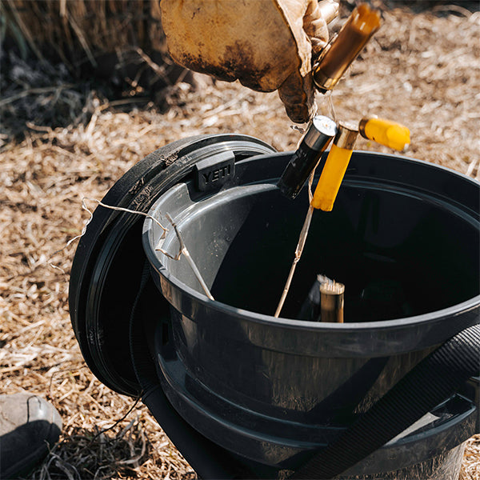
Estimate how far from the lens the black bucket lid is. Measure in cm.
around 80.5cm

